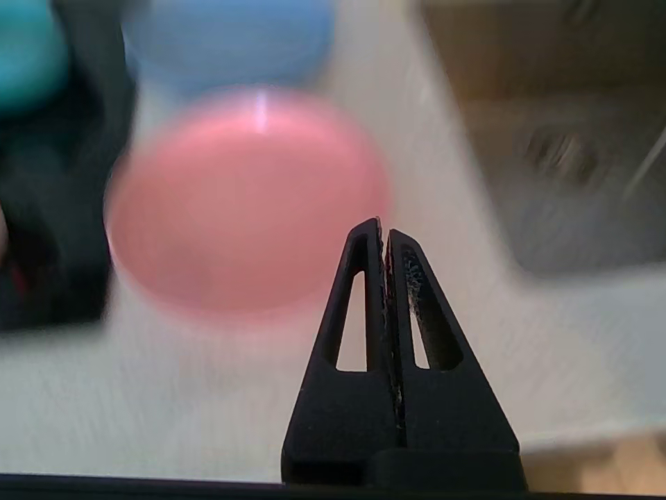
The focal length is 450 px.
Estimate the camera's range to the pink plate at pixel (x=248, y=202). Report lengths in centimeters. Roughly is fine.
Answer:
37 centimeters.
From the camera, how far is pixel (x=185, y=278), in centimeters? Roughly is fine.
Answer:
33 centimeters.
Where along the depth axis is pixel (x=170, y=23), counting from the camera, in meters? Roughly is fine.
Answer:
0.49 meters.
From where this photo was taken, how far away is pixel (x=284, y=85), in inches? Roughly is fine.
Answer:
17 inches.
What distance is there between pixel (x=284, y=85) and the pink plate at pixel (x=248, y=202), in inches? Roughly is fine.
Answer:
5 inches.
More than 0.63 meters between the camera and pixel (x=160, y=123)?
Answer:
No.
